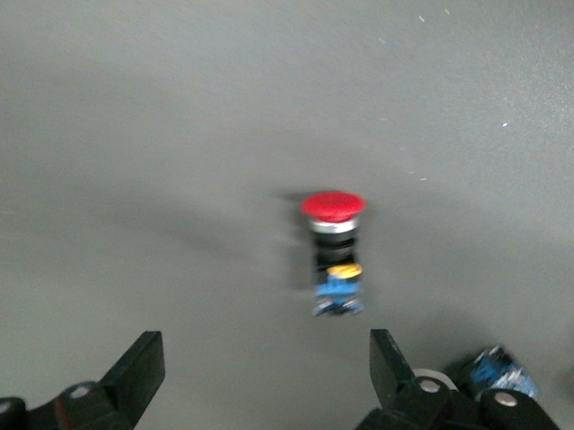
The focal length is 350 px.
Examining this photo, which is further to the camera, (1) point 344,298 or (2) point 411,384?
(1) point 344,298

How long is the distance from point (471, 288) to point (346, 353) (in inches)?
4.30

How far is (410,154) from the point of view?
0.232 m

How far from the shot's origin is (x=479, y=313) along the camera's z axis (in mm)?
267

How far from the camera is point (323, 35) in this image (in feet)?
0.696

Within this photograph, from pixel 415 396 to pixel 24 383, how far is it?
1.183 feet

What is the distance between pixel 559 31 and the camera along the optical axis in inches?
8.05

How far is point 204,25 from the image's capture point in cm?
21.4

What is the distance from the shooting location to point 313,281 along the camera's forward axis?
0.266 m

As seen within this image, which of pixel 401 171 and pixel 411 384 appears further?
pixel 401 171

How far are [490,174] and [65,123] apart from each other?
28.6 cm

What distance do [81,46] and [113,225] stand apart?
0.120m

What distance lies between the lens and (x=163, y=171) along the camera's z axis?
24.5 cm

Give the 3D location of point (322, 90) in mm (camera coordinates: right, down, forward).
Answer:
(22, -78, 222)

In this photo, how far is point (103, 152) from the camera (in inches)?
9.56

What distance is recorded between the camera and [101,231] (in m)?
0.262

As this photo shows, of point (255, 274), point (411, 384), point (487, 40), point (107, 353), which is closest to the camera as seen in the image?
point (411, 384)

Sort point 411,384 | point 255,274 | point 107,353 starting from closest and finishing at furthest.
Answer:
point 411,384
point 255,274
point 107,353

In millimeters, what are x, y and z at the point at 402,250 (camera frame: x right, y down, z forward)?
(84, 26, 254)

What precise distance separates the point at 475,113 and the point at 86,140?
10.10 inches

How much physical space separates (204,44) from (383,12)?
0.356ft

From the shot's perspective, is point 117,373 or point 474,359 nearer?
point 117,373

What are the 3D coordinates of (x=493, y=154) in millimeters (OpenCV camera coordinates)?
(135, -40, 229)
